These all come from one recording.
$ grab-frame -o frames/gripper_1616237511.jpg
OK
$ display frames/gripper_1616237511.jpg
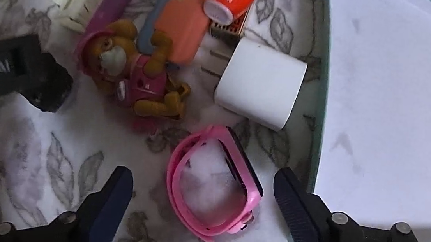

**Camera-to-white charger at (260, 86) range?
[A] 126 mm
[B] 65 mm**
A

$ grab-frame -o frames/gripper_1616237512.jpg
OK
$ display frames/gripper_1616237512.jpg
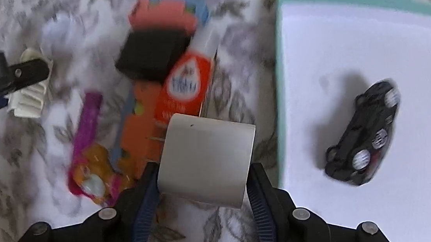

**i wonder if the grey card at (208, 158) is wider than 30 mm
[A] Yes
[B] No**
A

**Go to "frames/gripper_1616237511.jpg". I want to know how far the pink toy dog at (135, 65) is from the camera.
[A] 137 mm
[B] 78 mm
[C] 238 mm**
A

